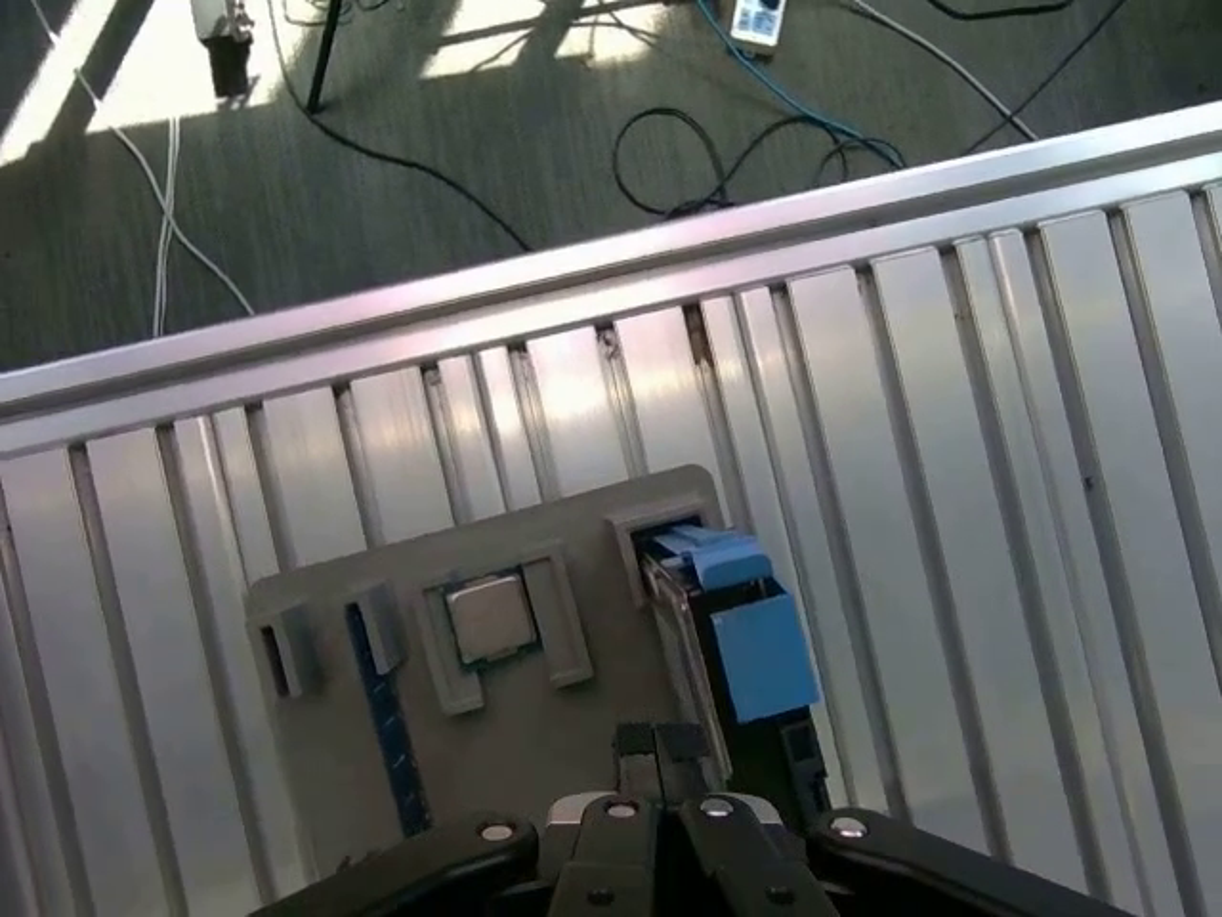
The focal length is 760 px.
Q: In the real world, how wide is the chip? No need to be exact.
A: 32 mm.
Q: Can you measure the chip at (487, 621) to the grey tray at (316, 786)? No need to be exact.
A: 107 mm.
